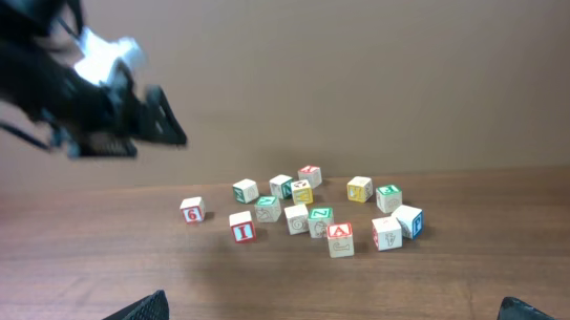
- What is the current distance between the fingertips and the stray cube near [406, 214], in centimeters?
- roughly 35.8 centimeters
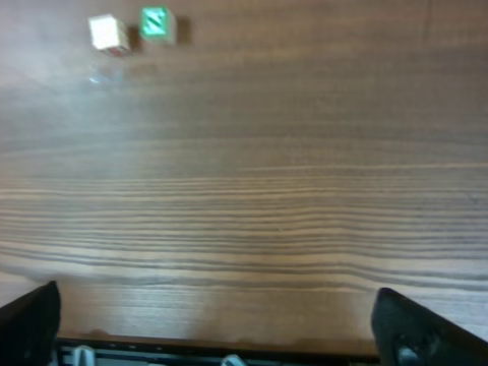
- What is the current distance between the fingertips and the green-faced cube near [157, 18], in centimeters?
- roughly 33.8 centimeters
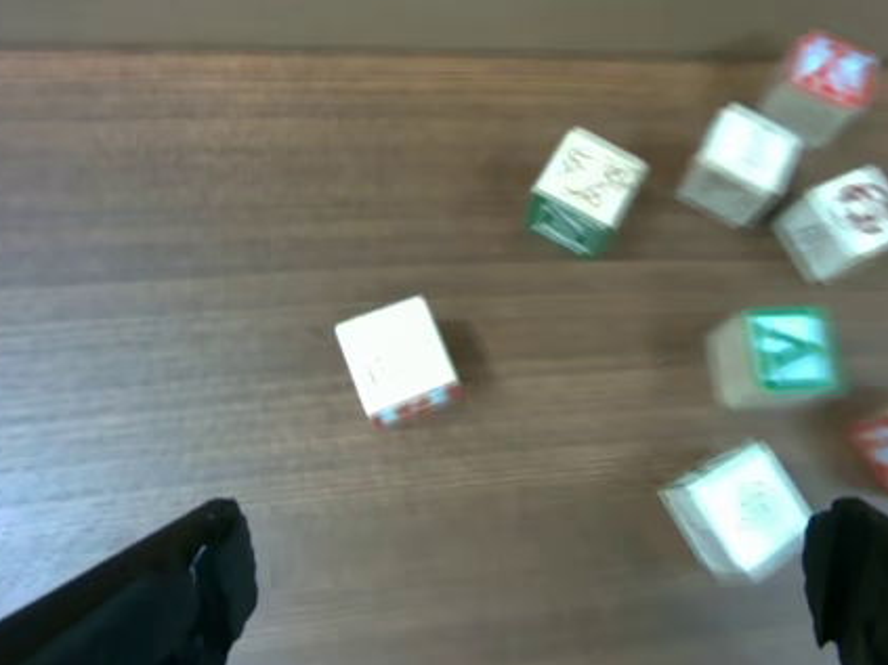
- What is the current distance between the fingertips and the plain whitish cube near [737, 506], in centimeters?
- roughly 13.4 centimeters
